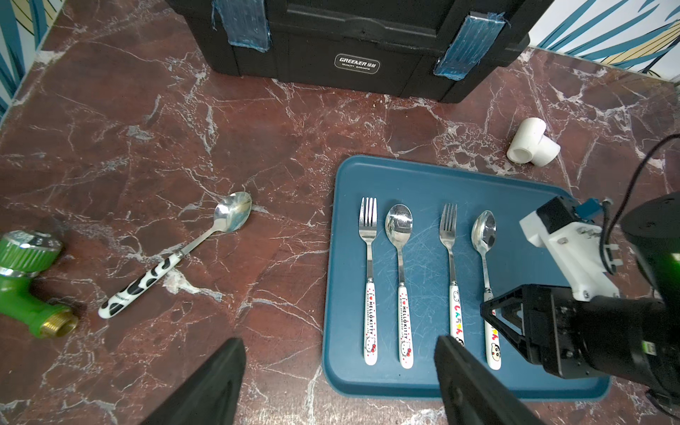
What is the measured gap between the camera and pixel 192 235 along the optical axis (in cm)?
27.9

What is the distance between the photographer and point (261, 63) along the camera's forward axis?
1.038ft

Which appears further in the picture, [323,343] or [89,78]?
[89,78]

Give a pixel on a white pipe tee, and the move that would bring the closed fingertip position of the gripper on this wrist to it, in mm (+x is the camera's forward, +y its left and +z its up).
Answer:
(532, 142), offset (261, -288, 148)

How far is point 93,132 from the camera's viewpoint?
0.948 feet

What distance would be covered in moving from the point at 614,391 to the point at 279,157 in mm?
536

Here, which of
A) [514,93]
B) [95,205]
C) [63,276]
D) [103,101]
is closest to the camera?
[63,276]

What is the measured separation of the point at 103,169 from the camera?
0.921 feet

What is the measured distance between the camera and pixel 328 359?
26.5 cm

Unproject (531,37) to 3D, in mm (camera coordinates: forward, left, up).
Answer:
(479, -386, 329)

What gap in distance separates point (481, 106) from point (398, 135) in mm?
168

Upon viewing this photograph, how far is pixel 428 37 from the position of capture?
26.7 cm

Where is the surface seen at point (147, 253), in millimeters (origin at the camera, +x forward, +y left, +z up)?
(266, 216, -43)

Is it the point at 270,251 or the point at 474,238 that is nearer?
the point at 270,251

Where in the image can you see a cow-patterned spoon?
(167, 265)

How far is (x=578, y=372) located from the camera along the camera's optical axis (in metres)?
0.192

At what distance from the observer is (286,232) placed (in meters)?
0.298

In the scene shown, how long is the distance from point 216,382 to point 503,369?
0.352m

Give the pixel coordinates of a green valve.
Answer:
[26, 280]

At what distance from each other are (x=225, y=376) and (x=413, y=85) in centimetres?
38.2
